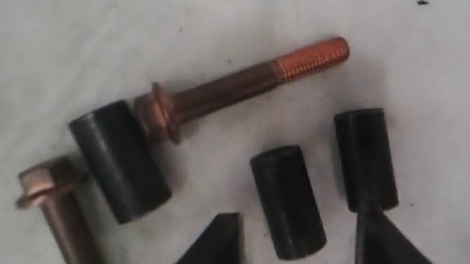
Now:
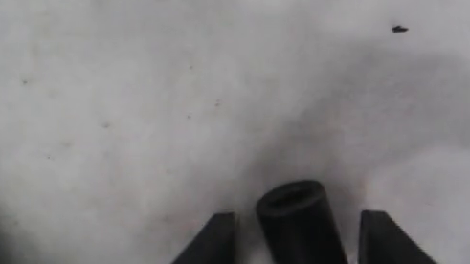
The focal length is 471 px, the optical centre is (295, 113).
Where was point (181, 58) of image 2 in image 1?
[271, 16]
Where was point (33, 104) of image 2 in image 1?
[174, 42]
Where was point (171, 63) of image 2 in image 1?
[265, 19]
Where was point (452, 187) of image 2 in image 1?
[464, 124]
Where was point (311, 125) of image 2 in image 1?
[360, 70]
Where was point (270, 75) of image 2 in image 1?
[331, 31]
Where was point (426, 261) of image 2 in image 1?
on the gripper
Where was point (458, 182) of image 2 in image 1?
[469, 120]
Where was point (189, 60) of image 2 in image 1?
[276, 18]
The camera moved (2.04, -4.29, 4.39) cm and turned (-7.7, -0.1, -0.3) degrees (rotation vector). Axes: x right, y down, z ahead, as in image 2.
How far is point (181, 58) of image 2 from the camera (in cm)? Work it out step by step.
Match in image 1: (271, 16)
Lens distortion: small
Without the rotation = (271, 16) rotated by (7.7, 0.1, 0.3) degrees = (272, -52)
Disparity in y = -52 - 58 = -110 px
Pixels from centre = -52 - 113 = -165 px
Depth = (focal length * move down - pixels from centre * move ahead) / disparity = (471 * (-4.29) - (-165) * 4.39) / (-110) = (-2020.59 - (-724.35)) / (-110) = -1296.24 / (-110) = 11.8 cm
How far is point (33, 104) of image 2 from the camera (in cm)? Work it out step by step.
Match in image 1: (174, 42)
Lens distortion: small
Without the rotation = (174, 42) rotated by (7.7, 0.1, 0.3) degrees = (172, -25)
Disparity in x = 172 - 33 = 139 px
Pixels from centre = 172 - 295 = -123 px
Depth = (focal length * move right - pixels from centre * move ahead) / disparity = (471 * 2.04 - (-123) * 4.39) / 139 = (960.84 - (-539.97)) / 139 = 1500.81 / 139 = 10.8 cm
